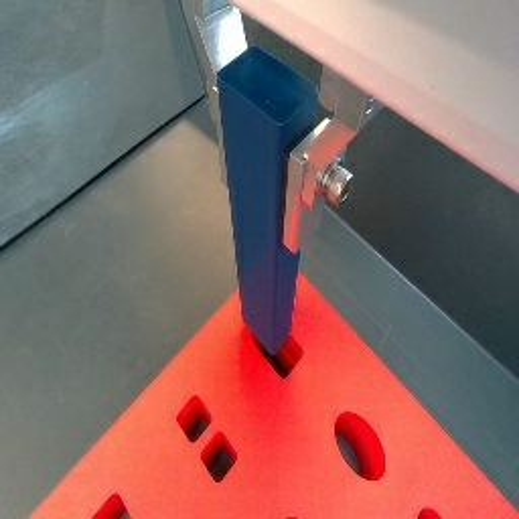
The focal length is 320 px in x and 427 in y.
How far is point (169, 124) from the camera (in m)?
0.402
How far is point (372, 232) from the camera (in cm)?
33.4
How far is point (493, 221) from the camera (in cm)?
25.9
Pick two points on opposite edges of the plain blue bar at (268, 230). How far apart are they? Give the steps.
Real size ≈ 14.7 cm
Opposite edges: (268, 55), (268, 351)
Apparent size = 351 - 55 = 296 px
